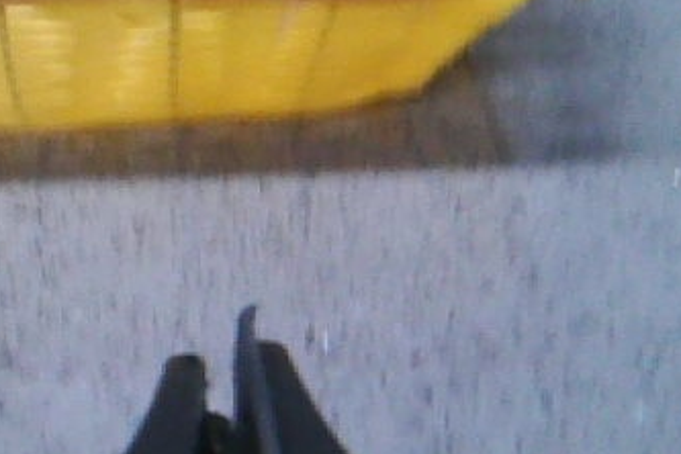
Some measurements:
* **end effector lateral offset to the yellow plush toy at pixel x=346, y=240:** Not visible
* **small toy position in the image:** Not visible
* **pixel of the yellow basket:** x=74, y=23
